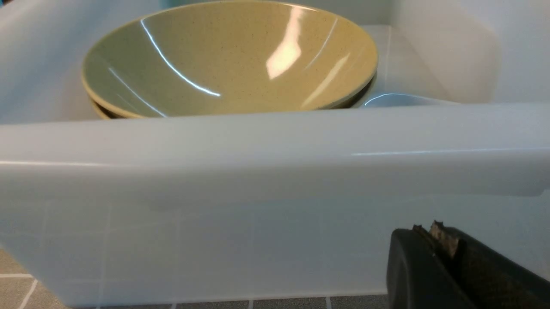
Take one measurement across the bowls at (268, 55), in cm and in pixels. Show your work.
True size: about 22.3 cm
Opposite edges: (82, 64), (376, 50)
Size in pixels = sqrt((376 - 82)^2 + (64 - 50)^2) = 294 px
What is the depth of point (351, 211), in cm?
16.4
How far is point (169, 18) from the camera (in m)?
0.371
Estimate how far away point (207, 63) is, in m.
0.383
